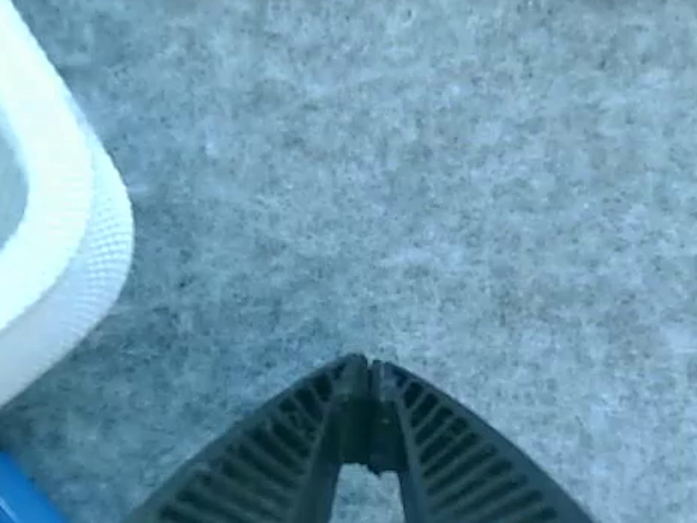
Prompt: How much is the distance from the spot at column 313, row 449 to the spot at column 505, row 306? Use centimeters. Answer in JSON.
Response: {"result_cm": 5.4}

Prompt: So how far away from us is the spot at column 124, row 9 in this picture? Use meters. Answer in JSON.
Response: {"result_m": 0.156}

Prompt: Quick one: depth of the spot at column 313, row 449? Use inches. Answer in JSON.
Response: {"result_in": 4.1}

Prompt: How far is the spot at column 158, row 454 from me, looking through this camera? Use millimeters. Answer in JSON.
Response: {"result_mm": 142}

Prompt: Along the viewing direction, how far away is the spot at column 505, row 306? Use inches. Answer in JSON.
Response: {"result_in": 5.4}

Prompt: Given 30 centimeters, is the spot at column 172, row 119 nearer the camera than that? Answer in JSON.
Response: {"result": true}

